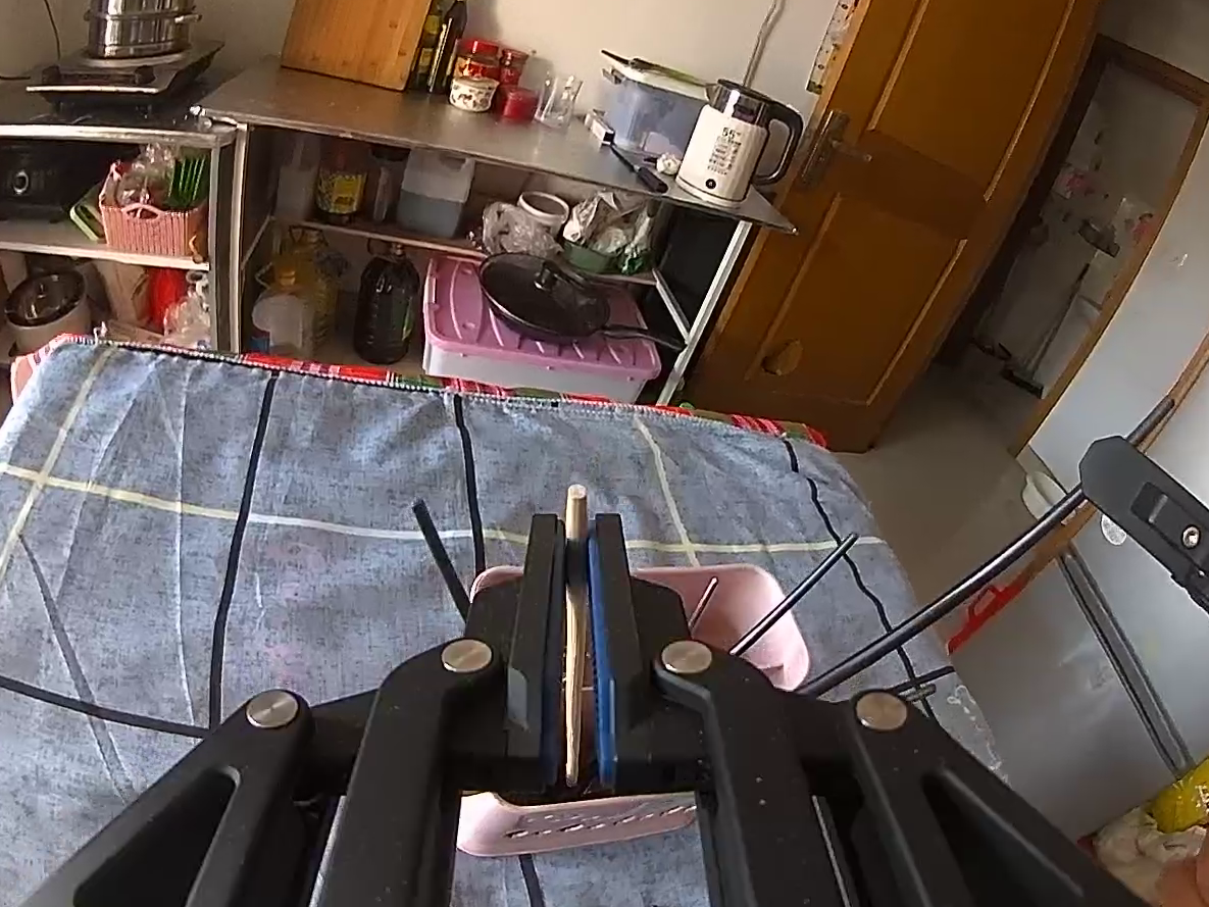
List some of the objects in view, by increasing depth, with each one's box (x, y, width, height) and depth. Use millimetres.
1. pink storage box: [458, 564, 352, 292], 225 mm
2. pink plastic basket: [99, 194, 109, 69], 959 mm
3. white electric kettle: [677, 80, 127, 125], 1139 mm
4. clear plastic container: [274, 133, 46, 89], 1286 mm
5. clear plastic container: [593, 63, 113, 96], 1305 mm
6. pink storage box: [422, 256, 238, 146], 1307 mm
7. black frying pan: [480, 253, 204, 98], 1350 mm
8. clear plastic container: [366, 144, 43, 79], 1351 mm
9. clear plastic container: [396, 149, 78, 89], 1399 mm
10. dark glass bottle: [353, 243, 67, 122], 1547 mm

